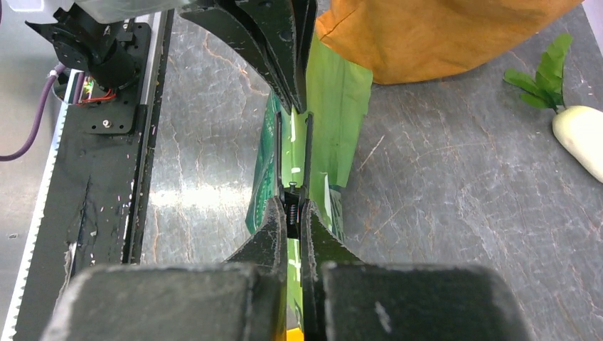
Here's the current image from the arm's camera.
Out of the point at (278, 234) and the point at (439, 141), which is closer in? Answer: point at (278, 234)
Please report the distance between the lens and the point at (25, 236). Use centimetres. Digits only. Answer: 40.0
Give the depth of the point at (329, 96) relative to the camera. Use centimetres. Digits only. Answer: 27.2
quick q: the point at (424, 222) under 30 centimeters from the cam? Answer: no
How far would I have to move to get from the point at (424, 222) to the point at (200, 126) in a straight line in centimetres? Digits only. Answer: 34.4
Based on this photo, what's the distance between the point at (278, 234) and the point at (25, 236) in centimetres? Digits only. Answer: 46.8
